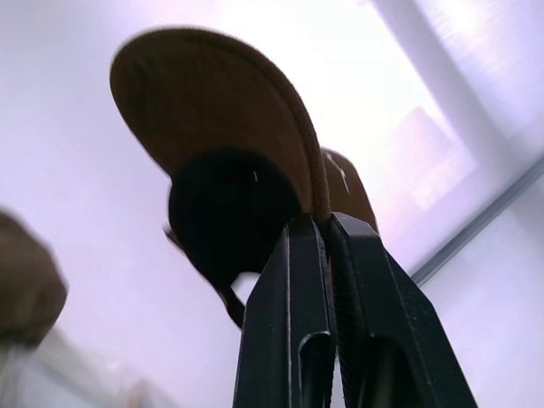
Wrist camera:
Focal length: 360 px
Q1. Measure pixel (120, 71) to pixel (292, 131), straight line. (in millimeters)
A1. As the crow flies, pixel (120, 71) to pixel (292, 131) is 71 mm.

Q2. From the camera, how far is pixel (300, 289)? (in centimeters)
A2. The distance between the lens and pixel (300, 289) is 6.7 cm.

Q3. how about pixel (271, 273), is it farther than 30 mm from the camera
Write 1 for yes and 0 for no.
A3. 1

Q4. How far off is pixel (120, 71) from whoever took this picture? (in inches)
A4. From the viewpoint of this photo, pixel (120, 71) is 5.0 in away.

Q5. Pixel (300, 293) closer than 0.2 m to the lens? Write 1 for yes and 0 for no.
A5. 1

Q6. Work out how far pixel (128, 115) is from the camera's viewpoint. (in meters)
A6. Relative to the camera, pixel (128, 115) sits at a depth of 0.137 m.

